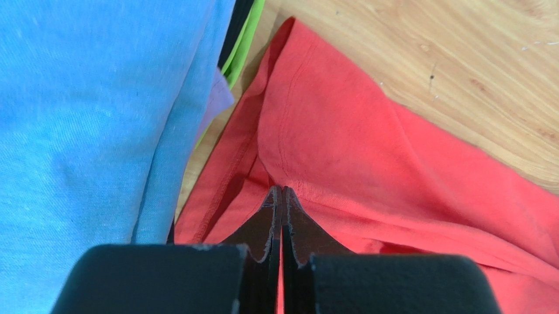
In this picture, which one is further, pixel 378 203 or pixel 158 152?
pixel 378 203

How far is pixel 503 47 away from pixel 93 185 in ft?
1.199

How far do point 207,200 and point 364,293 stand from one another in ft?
0.631

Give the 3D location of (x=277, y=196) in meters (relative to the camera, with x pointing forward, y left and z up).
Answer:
(0.129, 0.002, -0.017)

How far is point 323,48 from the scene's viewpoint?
21.3cm

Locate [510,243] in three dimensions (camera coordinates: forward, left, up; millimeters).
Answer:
(302, -245, -90)

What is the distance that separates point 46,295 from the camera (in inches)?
3.23

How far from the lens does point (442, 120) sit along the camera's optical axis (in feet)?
0.904

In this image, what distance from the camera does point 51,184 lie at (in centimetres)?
7.3

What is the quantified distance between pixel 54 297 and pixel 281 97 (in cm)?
16.7

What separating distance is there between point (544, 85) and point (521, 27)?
0.079 metres

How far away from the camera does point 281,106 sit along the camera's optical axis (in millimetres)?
211

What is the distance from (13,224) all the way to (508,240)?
1.322 feet

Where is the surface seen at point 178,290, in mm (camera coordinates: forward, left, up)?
(30, 11, -14)

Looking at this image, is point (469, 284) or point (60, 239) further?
point (60, 239)

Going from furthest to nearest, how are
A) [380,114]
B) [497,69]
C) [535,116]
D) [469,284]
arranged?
[535,116] → [497,69] → [380,114] → [469,284]

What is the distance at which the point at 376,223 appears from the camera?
9.92 inches

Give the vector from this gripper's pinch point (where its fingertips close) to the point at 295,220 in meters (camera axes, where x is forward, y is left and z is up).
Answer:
(-0.051, -0.005, -0.002)

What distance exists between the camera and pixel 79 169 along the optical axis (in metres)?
0.076

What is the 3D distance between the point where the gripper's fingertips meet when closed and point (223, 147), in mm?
77

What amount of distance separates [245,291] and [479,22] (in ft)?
1.098

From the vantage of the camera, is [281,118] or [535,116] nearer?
[281,118]

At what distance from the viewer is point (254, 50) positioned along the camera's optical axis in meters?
0.201

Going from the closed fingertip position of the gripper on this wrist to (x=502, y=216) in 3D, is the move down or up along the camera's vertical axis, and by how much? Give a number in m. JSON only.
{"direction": "down", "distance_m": 0.042}

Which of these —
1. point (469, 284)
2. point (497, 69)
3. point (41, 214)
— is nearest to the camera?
point (469, 284)

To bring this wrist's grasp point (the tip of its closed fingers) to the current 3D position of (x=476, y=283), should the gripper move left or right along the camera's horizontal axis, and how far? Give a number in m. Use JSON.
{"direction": "right", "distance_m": 0.022}

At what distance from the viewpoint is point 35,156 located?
7.1 cm
